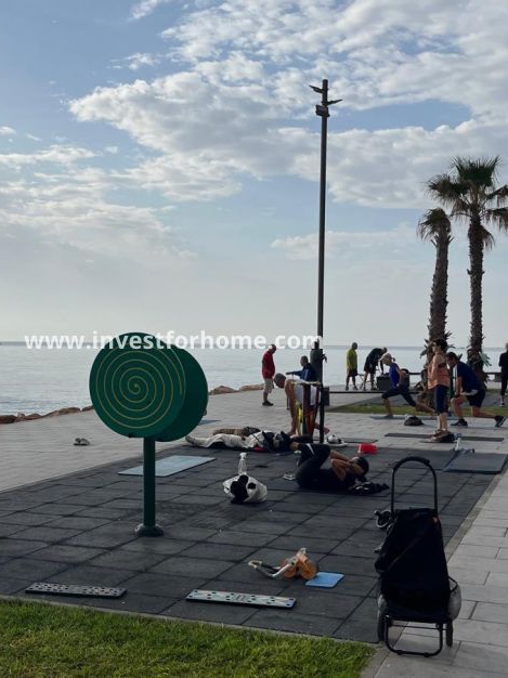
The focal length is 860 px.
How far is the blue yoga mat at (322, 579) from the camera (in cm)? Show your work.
Opposite edges: (305, 584), (344, 576)
True size ≈ 29.9 cm
Apparent size = √((344 − 305)² + (584 − 576)²) = 40 px
Depth = focal length × true size / apparent size = 860 × 29.9 / 40 = 642.9 cm
